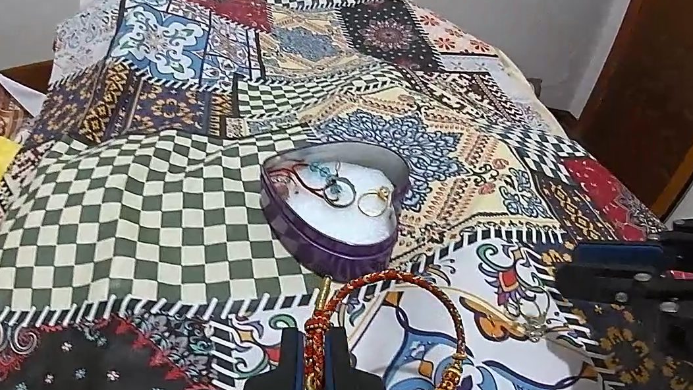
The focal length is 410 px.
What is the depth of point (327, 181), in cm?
27.5
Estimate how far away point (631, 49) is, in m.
1.424
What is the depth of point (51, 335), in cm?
19.7
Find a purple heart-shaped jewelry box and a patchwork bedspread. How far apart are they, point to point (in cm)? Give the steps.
Purple heart-shaped jewelry box: at (332, 258), depth ~ 23.7 cm
Patchwork bedspread: at (126, 285), depth ~ 21.8 cm
Difference in the image plane ~ 12.1 cm
Depth difference = 23.7 - 21.8 = 1.9 cm
Straight-line distance = sqrt(difference in the image plane**2 + depth difference**2) = sqrt(12.1**2 + 1.9**2) = 12.2 cm
